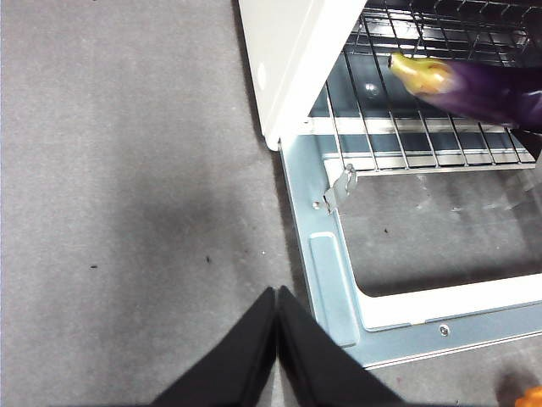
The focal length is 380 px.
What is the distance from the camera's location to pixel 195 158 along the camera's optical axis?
30.4 cm

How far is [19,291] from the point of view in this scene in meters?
0.238

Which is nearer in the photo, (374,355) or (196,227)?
(374,355)

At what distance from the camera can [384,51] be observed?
1.193ft

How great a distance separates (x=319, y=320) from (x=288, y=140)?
130mm

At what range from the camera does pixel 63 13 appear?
33.0cm

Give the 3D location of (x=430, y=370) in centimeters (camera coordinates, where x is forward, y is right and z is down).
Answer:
(27.9, 11.0, 12.0)

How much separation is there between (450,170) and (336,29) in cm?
17.9

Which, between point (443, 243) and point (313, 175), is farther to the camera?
point (443, 243)

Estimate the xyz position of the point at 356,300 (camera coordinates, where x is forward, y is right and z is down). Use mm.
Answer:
(243, 50, 61)

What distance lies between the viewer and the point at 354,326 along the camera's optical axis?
23.6 centimetres

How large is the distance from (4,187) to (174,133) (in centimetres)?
12.1

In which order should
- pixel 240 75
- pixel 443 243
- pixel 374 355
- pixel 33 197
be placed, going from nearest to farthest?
1. pixel 374 355
2. pixel 33 197
3. pixel 443 243
4. pixel 240 75

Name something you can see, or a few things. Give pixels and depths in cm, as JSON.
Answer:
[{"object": "dark grey table", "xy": [126, 186], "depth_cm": 28.1}]

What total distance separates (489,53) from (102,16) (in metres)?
0.383

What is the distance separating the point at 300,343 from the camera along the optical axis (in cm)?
8.3

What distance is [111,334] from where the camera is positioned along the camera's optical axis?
0.240 meters

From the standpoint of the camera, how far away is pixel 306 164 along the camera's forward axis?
27.8 centimetres
